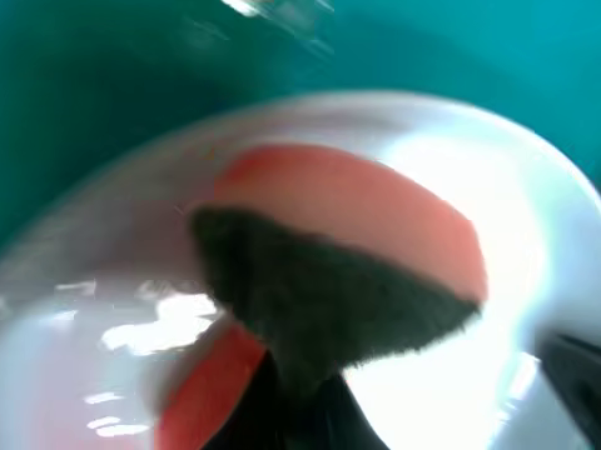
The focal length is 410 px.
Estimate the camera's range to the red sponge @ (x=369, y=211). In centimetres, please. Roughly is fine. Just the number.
11

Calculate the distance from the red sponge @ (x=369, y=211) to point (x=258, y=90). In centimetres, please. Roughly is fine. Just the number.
4

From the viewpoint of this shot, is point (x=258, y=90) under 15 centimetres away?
Yes.

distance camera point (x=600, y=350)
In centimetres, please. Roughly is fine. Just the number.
13

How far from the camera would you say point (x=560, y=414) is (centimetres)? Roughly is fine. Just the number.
15

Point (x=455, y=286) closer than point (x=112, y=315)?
No.

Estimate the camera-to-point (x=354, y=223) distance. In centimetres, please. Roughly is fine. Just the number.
11

